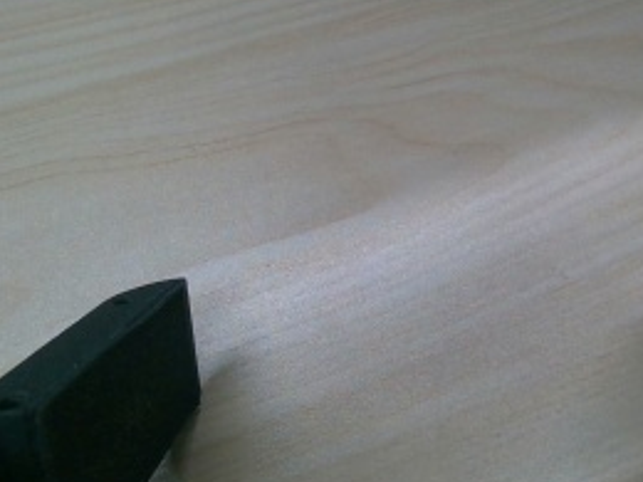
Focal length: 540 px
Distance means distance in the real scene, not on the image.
(1) What is the distance between point (592, 426) and point (505, 109), measured point to point? Round it.
Solution: 11 cm
(2) What's the camera's distance to the wooden board at (394, 149)? Round it. (Use 'unknown' if it's out of view.)
Solution: 18 cm
